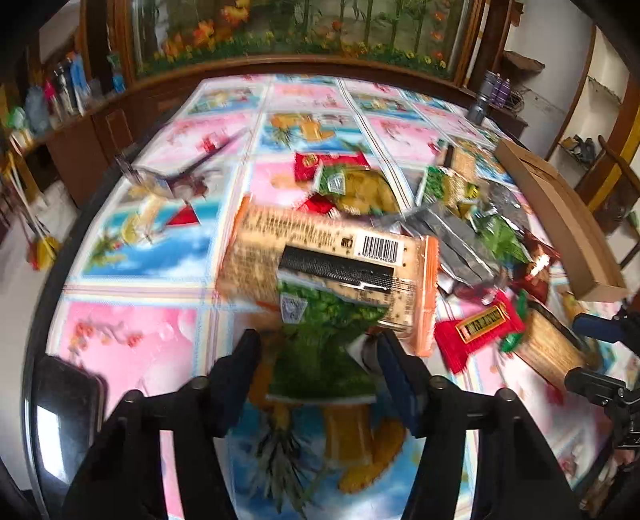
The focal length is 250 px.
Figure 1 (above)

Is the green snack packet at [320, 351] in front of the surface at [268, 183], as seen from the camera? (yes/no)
Yes.
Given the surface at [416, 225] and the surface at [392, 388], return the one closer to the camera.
Closer: the surface at [392, 388]
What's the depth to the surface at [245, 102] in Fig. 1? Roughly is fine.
About 13 inches.
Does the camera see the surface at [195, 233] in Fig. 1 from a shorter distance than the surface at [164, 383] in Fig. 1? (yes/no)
No.
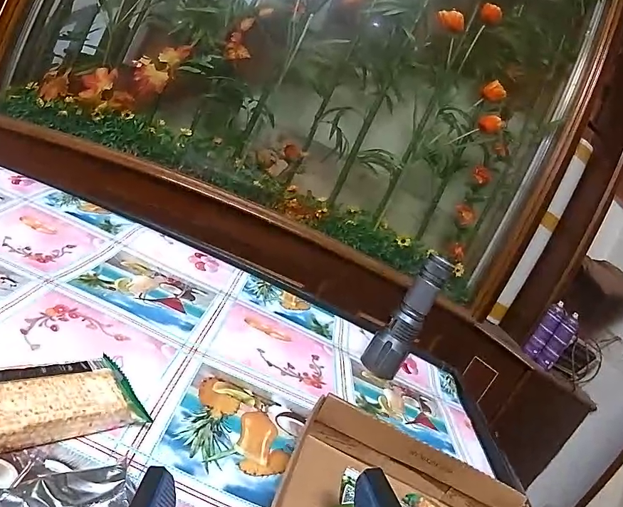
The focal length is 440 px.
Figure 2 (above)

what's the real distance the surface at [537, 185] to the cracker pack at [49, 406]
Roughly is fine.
About 59 inches, straight-line.
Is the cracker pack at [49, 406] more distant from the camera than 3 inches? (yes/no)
Yes.
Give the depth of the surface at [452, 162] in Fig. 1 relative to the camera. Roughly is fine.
9 inches.
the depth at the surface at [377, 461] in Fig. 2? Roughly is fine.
It's about 12 inches away.
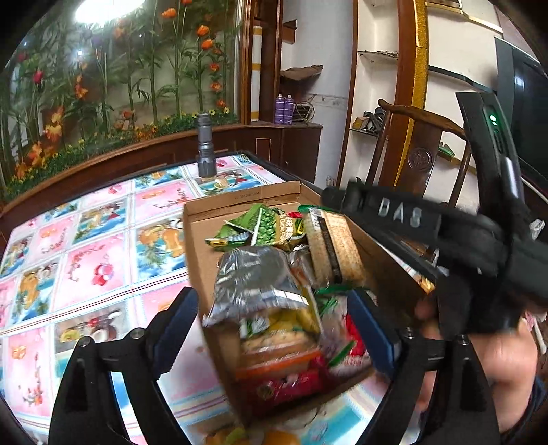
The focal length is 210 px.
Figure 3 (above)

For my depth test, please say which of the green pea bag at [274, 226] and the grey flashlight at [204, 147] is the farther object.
Farther: the grey flashlight
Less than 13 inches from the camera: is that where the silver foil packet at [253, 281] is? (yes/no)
Yes.
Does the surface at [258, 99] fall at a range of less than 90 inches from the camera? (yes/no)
Yes.
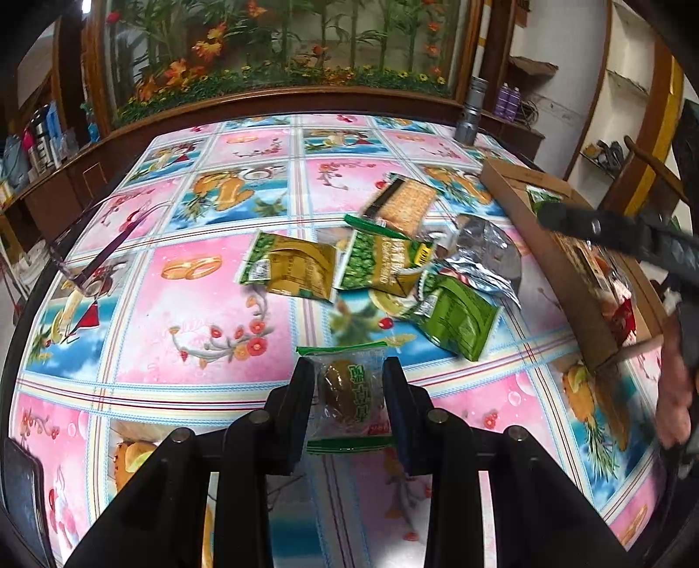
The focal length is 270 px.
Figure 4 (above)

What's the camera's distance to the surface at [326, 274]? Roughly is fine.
That's 7 inches.
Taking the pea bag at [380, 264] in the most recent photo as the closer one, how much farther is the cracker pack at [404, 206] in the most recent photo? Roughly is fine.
Something like 2 inches.
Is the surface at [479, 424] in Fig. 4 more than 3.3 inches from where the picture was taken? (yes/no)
Yes.
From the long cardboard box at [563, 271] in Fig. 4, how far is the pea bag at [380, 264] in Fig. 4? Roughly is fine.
My estimate is 7 inches.
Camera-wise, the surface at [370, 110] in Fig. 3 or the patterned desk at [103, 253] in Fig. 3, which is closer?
The patterned desk at [103, 253] in Fig. 3 is the nearer one.
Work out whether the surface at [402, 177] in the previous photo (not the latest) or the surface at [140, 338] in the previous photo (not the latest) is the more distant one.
The surface at [402, 177] in the previous photo (not the latest), it's more distant.
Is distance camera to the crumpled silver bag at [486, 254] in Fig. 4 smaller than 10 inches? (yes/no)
Yes.
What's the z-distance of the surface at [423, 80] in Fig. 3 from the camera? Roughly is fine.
I'd estimate 27 inches.
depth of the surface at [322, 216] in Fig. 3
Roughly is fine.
Maybe 9 inches.
